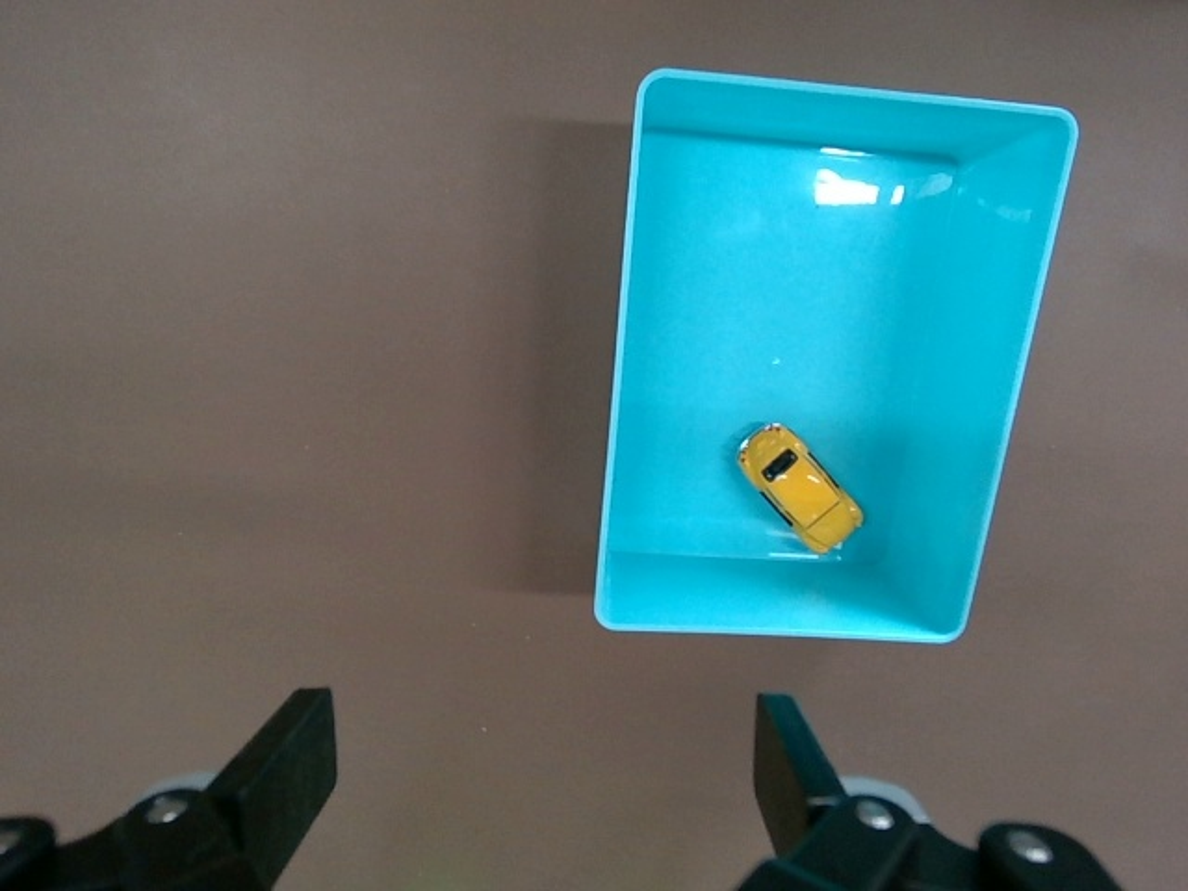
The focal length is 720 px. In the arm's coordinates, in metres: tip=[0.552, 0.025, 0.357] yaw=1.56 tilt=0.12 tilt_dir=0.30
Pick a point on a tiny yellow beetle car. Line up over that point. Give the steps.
Tiny yellow beetle car: at (776, 463)
Going straight down, the gripper lands at: (558, 415)
Error right in the image ≈ 0.151 m
Error up in the image ≈ -0.030 m
Image right, in the arm's axes = (cos(yaw), sin(yaw)) = (cos(1.56), sin(1.56)) = (0.011, 1.000)
Image up, in the arm's axes = (-sin(yaw), cos(yaw)) = (-1.000, 0.011)
Move = error right × image right + error up × image up = 0.151 × (0.011, 1.000) + (-0.030) × (-1.000, 0.011) = (0.032, 0.151) m
Goal = tip + move = (0.552, 0.025) + (0.032, 0.151) = (0.584, 0.176) m
Length of the move = √(0.032² + 0.151²) = 0.154 m
Lined up before moving (within 0.02 m)? 0.154 ≥ 0.02, so no
